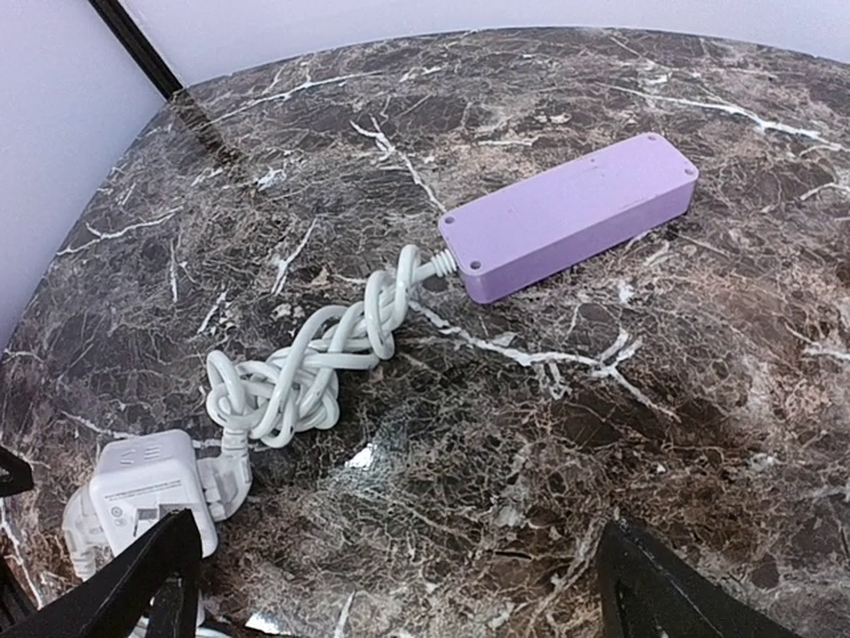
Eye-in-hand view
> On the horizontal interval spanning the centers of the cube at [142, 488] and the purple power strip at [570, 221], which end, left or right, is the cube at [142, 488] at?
left
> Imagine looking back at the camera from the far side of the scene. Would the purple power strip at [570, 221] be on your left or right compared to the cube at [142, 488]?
left
